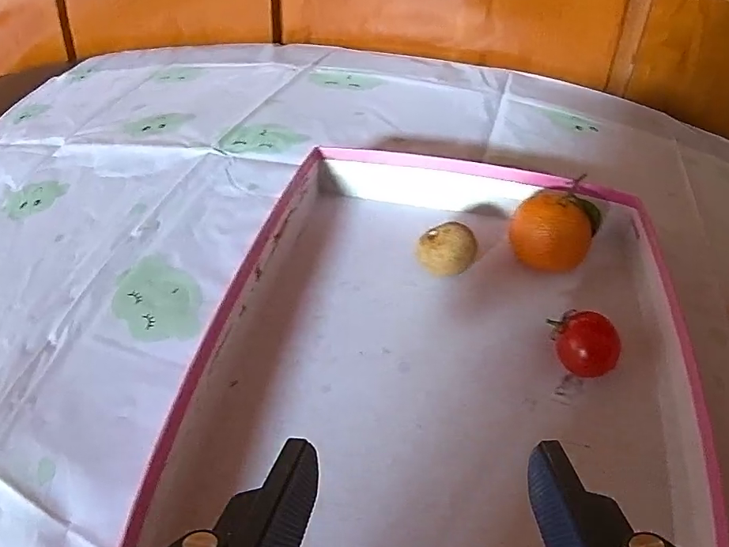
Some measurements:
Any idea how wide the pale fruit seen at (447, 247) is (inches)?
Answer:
1.1
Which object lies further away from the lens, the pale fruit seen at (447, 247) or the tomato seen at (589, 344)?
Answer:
pale fruit
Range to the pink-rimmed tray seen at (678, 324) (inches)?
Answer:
7.6
